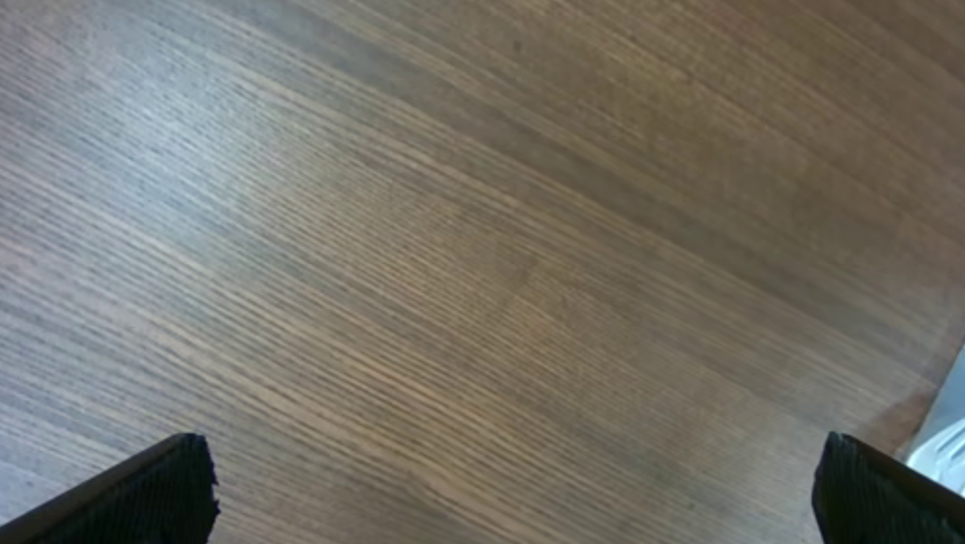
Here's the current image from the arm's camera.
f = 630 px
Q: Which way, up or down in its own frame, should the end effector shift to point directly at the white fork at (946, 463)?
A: Go down.
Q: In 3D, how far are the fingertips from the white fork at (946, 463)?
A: That's about 0.289 metres.
